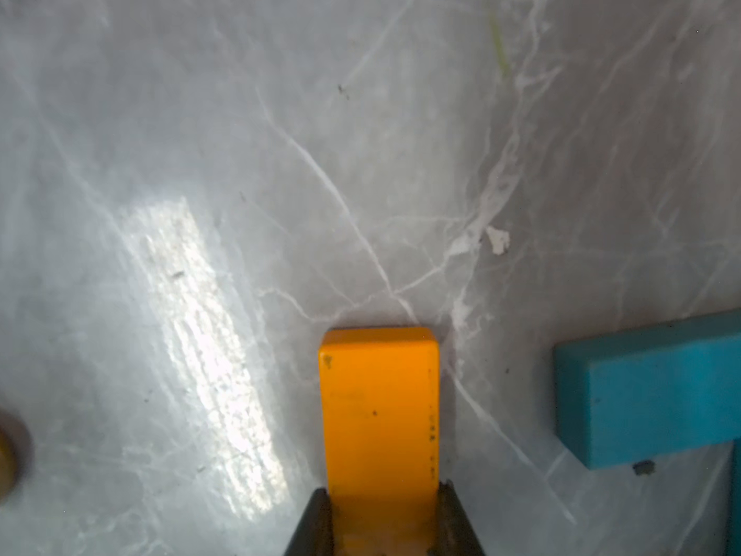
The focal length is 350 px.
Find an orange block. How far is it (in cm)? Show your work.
Location: (378, 365)
Edges: (327, 477), (437, 477)
Size in pixels = 437 - 327 = 110 px
Physical size ≈ 2.7 cm
Distance from the camera = focal length × physical size / size in pixels = 350 × 2.7 / 110 = 8.6 cm
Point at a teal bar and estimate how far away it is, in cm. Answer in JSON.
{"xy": [717, 378], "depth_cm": 9.2}
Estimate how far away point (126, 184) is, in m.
0.08
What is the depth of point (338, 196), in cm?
8.8
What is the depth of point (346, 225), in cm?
8.9
